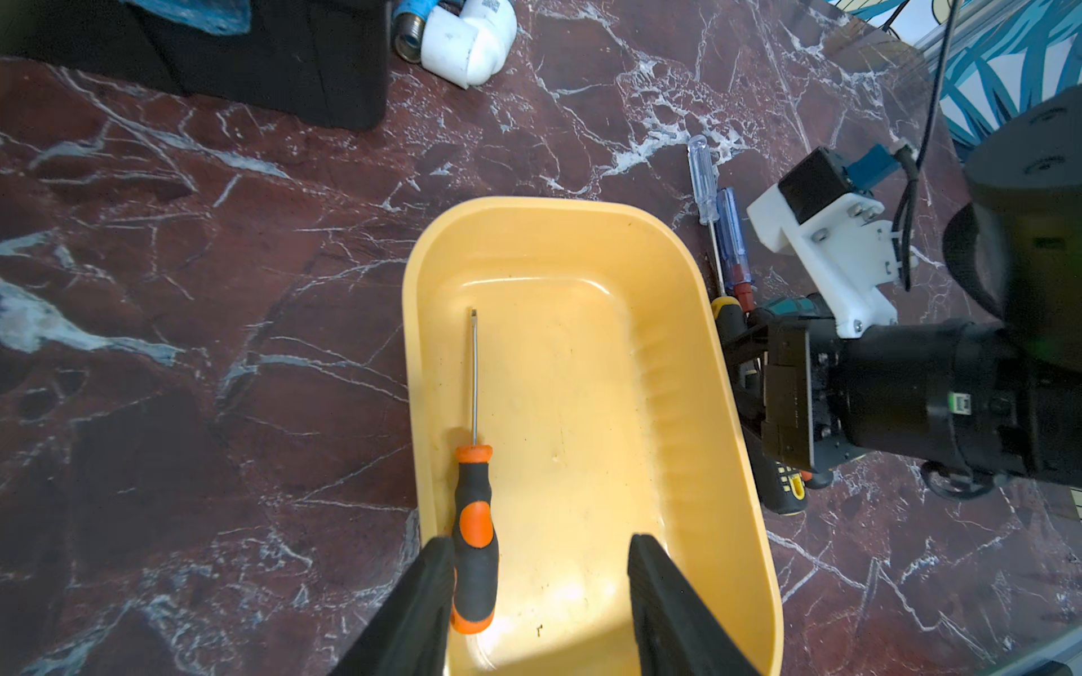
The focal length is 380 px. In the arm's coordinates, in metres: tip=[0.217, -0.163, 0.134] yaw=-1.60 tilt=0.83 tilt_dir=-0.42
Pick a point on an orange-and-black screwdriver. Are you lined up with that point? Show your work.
Orange-and-black screwdriver: pixel (475, 527)
Going straight down, the gripper lands at: (459, 502)
Error right in the picture ≈ 0.007 m
Error up in the picture ≈ -0.011 m
Picture right, in the arm's axes = (cos(yaw), sin(yaw)) = (cos(-1.60), sin(-1.60)) = (-0.029, -1.000)
Picture up, in the arm's axes = (-sin(yaw), cos(yaw)) = (1.000, -0.029)
Move = error right · picture right + error up · picture up = 0.007 · (-0.029, -1.000) + (-0.011) · (1.000, -0.029) = (-0.011, -0.007) m
New position = tip + move = (0.217, -0.163) + (-0.011, -0.007) = (0.206, -0.170) m
Distance to move = √((-0.011)² + (-0.007)²) = 0.013 m
Lined up (within 0.02 m)? 0.013 < 0.02, so yes
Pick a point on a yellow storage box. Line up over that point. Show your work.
Yellow storage box: pixel (585, 410)
Going straight down, the gripper lands at: (459, 502)
Error right in the picture ≈ 0.079 m
Error up in the picture ≈ 0.046 m
Picture right, in the arm's axes = (cos(yaw), sin(yaw)) = (cos(-1.60), sin(-1.60)) = (-0.029, -1.000)
Picture up, in the arm's axes = (-sin(yaw), cos(yaw)) = (1.000, -0.029)
Move = error right · picture right + error up · picture up = 0.079 · (-0.029, -1.000) + 0.046 · (1.000, -0.029) = (0.044, -0.080) m
New position = tip + move = (0.217, -0.163) + (0.044, -0.080) = (0.261, -0.243) m
Distance to move = √(0.044² + (-0.080)²) = 0.091 m
Lined up before moving (within 0.02 m)? 0.091 ≥ 0.02, so no
